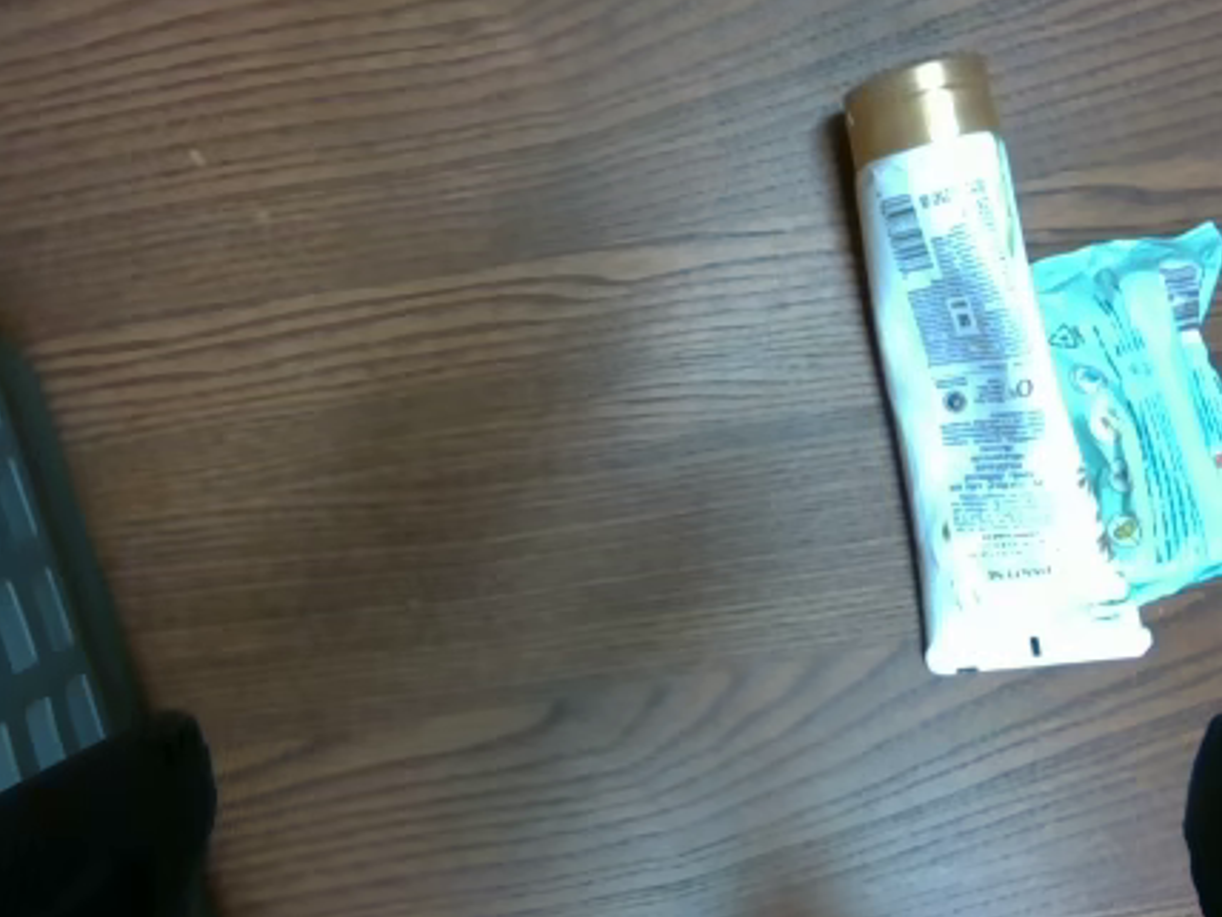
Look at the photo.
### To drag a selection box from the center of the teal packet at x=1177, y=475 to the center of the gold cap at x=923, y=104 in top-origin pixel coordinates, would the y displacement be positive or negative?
Negative.

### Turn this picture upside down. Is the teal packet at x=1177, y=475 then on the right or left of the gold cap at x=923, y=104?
Left.

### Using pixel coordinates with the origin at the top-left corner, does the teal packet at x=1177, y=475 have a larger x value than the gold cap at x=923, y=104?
Yes.

